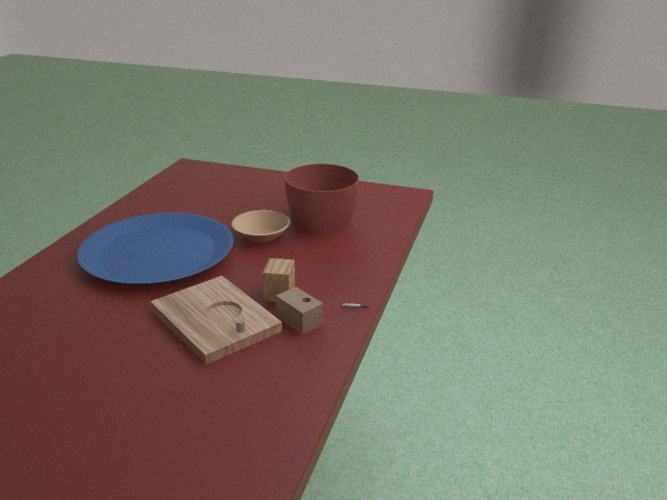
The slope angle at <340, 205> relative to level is 83 deg.
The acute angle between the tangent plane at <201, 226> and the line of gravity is 67 deg.
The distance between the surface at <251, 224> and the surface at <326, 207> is 6 inches.
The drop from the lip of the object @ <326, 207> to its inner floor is 3 inches.
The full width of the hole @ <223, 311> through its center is 2 inches.
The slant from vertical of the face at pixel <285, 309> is 1 deg.
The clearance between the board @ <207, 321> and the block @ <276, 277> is 1 inch.
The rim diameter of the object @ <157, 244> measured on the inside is 10 inches.
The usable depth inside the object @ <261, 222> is 1 inch.
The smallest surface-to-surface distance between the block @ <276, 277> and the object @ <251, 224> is 5 inches.
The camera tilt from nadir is 62 deg.
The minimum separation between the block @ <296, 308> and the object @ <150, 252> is 7 inches.
